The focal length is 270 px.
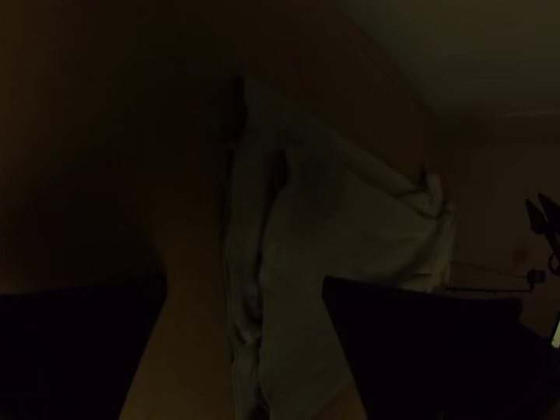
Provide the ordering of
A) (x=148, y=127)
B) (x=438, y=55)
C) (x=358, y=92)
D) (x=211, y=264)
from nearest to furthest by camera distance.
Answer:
(x=148, y=127) → (x=211, y=264) → (x=358, y=92) → (x=438, y=55)

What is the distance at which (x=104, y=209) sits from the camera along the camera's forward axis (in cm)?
9.4

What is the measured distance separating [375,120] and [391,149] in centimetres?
5.6

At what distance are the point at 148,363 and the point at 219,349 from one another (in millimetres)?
43

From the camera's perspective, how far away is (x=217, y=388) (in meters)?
0.13

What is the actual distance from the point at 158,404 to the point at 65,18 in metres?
0.20

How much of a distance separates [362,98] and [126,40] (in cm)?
25.8

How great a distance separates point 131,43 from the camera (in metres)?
0.10

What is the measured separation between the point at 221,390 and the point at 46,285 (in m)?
0.11

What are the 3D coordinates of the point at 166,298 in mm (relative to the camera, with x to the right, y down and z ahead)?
(-52, 41, 112)

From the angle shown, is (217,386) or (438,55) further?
(438,55)

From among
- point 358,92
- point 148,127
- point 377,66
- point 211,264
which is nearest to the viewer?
point 148,127

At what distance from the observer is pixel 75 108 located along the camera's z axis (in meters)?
0.08

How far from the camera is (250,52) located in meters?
0.16

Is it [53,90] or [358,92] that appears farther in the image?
[358,92]

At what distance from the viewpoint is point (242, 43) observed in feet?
0.51

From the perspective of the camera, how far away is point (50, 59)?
7.1cm

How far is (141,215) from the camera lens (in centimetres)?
10.7

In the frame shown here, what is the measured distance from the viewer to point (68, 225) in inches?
3.23

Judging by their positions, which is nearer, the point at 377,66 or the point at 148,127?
the point at 148,127

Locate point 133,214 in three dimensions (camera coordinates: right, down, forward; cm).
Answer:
(-6.3, 0.2, 10.4)

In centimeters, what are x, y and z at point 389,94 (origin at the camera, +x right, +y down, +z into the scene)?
(17.9, -18.2, 37.7)
